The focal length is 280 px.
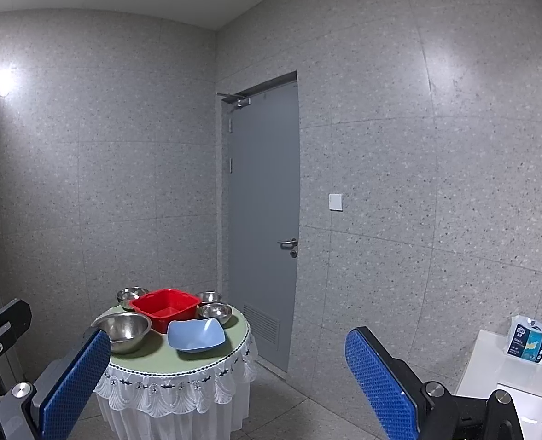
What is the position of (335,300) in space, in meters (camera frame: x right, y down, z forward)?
(0.309, 0.364, 1.265)

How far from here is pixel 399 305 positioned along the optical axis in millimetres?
1011

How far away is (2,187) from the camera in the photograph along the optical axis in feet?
3.171

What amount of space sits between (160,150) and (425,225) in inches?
58.81

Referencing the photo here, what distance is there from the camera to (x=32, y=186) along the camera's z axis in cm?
109.8

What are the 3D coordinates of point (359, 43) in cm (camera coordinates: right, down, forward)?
(42.4, -78.5, 104.8)

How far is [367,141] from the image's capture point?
3.621ft

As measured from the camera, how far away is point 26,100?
1.005 meters

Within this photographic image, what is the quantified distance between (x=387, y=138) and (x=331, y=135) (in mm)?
281

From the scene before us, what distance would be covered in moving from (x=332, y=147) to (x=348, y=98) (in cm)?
23.8

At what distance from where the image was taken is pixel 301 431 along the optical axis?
108.9 centimetres

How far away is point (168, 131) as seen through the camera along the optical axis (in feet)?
5.445

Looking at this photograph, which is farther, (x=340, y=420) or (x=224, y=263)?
(x=224, y=263)

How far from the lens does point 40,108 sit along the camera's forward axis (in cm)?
107.6

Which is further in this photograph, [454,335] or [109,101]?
[109,101]

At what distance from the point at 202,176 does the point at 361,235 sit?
3.773 ft

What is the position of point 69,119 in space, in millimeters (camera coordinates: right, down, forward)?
(-1076, -600, 1210)

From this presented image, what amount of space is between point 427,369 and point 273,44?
5.846 feet

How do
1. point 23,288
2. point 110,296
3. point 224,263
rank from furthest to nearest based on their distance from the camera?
point 224,263
point 110,296
point 23,288

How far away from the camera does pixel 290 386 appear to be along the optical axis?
1.476 metres

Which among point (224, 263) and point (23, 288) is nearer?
point (23, 288)

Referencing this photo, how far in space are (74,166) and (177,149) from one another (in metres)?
0.660

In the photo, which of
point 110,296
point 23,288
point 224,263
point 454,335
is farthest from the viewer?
point 224,263
